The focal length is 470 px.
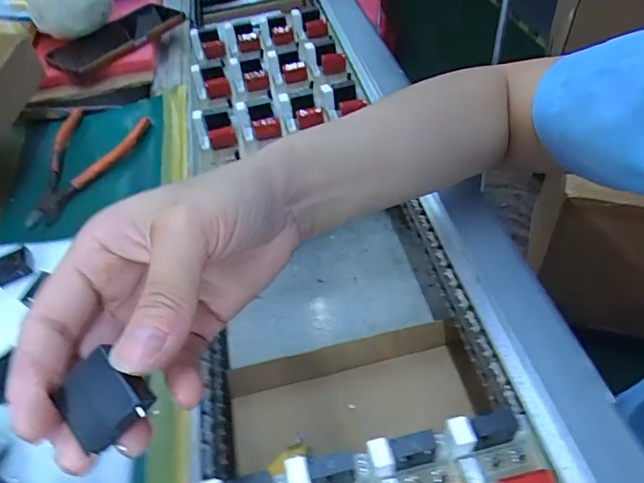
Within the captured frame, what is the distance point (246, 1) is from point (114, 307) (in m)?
0.92

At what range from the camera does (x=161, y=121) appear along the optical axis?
511 millimetres

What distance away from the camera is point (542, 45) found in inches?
93.57

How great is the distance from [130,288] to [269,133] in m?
0.32

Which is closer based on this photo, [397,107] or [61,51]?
[397,107]

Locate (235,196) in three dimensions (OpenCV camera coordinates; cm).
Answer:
(-3.4, -1.8, 18.6)

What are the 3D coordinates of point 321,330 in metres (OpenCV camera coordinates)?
(0.000, 0.085, 0.447)

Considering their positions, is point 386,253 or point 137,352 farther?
point 386,253

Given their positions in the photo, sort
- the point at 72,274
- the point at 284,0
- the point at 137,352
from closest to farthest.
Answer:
the point at 137,352 < the point at 72,274 < the point at 284,0

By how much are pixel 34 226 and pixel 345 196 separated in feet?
1.06

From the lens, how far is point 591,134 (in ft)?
0.86

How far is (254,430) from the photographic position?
1.249 feet

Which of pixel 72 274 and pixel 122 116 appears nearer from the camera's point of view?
pixel 72 274

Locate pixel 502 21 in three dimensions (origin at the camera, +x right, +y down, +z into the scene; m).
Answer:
(0.539, -0.655, 1.404)

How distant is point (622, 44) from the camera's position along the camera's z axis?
0.26m

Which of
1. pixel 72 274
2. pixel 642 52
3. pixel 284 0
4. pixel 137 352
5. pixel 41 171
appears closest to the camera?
pixel 137 352

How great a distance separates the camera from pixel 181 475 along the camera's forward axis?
0.26 m

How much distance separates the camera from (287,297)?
18.67 inches

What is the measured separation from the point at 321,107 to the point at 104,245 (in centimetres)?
35.8

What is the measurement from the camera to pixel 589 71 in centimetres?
26.4

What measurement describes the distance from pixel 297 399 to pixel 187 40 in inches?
19.56

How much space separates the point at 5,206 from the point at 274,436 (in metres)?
0.34

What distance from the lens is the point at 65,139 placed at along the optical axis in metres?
0.50
